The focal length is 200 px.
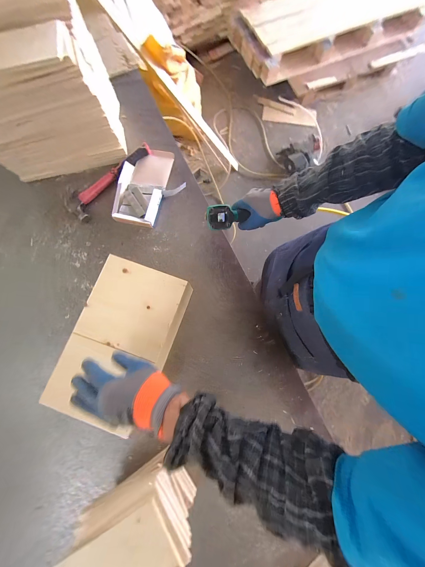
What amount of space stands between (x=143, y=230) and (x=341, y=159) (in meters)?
0.525

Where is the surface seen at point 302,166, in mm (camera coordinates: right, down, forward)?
(659, -861, 1499)

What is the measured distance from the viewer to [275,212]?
1.485 ft

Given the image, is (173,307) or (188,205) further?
(188,205)

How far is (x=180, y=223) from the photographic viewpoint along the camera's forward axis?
653 millimetres

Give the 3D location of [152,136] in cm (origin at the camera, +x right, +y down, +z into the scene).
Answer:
(-21.2, -51.5, 71.6)

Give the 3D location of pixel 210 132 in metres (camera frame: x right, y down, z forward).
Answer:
(-0.015, -0.989, 1.339)

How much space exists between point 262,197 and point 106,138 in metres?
0.524

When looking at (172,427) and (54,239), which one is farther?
(54,239)

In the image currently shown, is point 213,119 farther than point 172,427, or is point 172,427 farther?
point 213,119

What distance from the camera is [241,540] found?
0.491 meters

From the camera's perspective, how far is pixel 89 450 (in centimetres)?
52.3

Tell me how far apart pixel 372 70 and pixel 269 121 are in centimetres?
104.2

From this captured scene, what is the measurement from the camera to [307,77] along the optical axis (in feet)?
5.434

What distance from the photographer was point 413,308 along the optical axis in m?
0.210

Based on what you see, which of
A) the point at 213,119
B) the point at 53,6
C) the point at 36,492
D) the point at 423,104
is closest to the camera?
the point at 423,104

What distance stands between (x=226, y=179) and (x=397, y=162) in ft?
4.476

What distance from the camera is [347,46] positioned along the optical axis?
5.365ft

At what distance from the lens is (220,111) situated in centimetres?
169.2

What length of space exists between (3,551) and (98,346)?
570 millimetres

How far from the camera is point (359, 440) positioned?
122.7 centimetres

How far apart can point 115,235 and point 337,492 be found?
0.714 metres

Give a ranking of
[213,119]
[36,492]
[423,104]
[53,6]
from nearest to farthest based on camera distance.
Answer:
1. [423,104]
2. [53,6]
3. [36,492]
4. [213,119]
